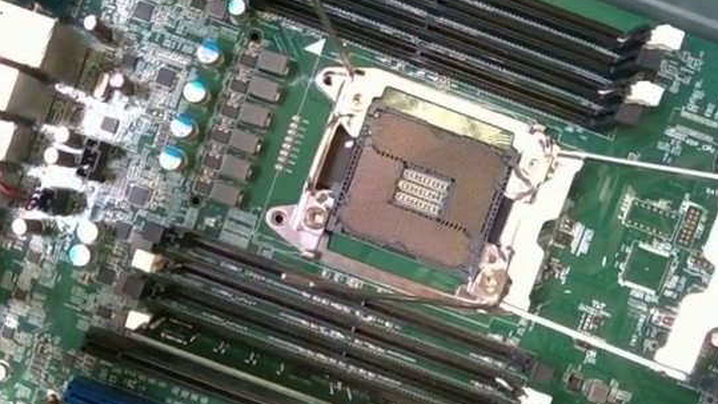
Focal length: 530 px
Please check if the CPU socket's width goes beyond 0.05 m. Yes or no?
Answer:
yes
